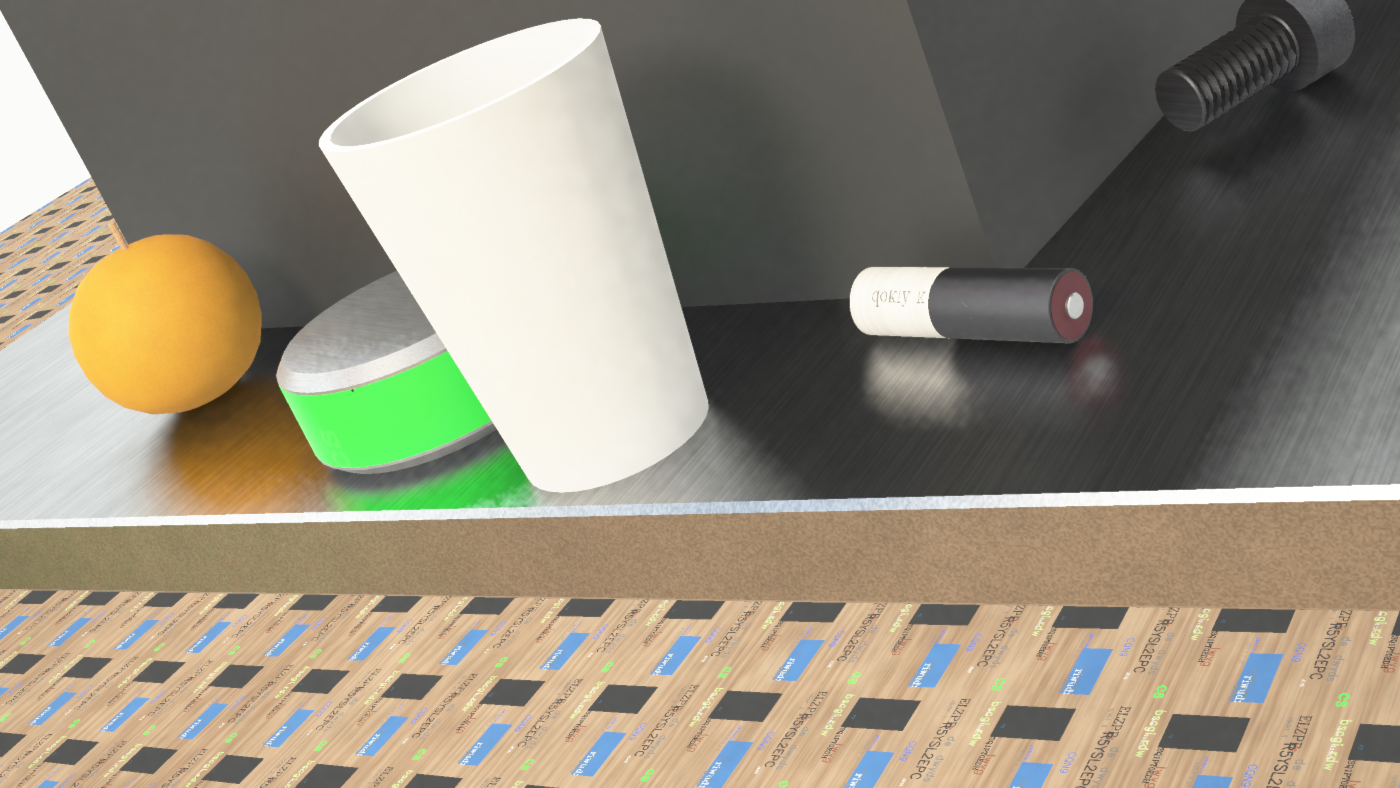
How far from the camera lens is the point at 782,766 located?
1637mm

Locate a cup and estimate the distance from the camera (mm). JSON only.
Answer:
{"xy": [532, 248], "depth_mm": 431}

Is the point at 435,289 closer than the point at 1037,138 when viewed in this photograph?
Yes

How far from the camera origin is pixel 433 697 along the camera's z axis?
1.981m

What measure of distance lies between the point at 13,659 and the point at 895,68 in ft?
7.626

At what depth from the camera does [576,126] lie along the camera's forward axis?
0.427 meters

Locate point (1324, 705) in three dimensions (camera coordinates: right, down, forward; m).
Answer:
(0.503, 0.251, 1.443)

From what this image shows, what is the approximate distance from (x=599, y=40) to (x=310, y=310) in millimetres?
276

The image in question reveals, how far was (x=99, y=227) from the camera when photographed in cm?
490.0

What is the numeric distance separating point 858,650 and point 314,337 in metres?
1.266

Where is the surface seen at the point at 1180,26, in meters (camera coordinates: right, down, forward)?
(0.150, -0.114, 0.558)

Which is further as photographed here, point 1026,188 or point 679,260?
point 679,260

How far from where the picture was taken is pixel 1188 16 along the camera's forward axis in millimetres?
562

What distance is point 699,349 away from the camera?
1.714 feet

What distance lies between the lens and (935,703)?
1.635 meters

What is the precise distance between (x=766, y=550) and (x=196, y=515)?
0.691 ft

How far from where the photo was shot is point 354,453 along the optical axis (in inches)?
20.59

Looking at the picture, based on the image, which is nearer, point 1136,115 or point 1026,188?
point 1026,188
